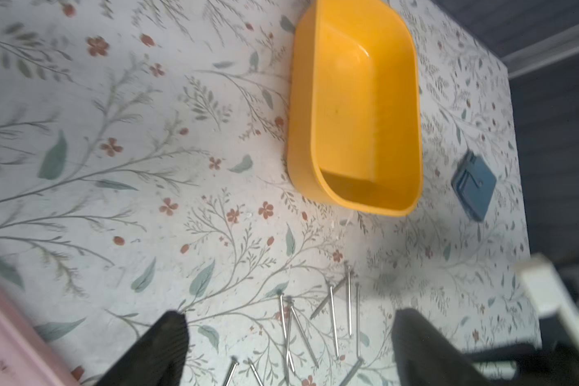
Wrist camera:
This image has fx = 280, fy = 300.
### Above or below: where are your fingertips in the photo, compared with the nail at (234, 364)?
above

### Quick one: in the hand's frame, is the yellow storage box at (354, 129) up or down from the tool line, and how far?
down 3.5 centimeters

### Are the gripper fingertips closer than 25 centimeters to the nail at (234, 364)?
yes

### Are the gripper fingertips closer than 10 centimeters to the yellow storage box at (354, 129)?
no

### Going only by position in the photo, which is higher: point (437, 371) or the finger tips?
the finger tips

